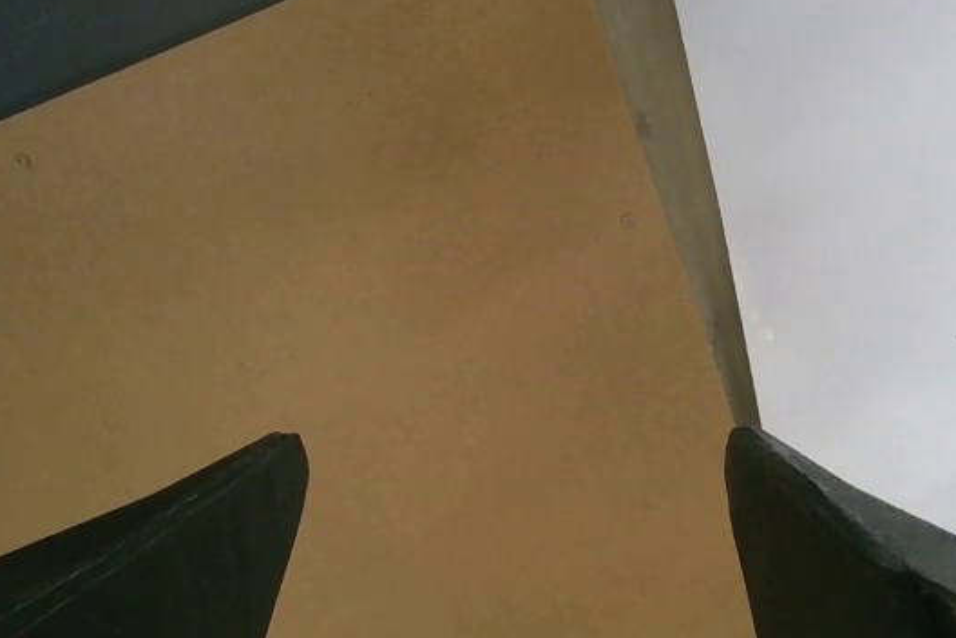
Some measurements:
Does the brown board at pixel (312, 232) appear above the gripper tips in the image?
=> yes
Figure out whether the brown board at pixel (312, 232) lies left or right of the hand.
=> left
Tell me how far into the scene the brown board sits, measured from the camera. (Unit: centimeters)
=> 27.3
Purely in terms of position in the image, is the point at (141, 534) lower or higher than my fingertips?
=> lower
